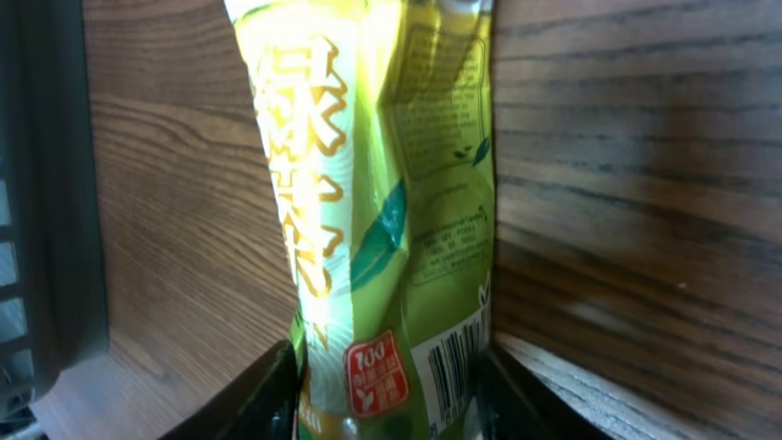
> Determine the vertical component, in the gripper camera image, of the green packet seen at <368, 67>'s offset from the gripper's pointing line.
6.6 centimeters up
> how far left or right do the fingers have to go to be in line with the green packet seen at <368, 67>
0.3 centimeters to the left
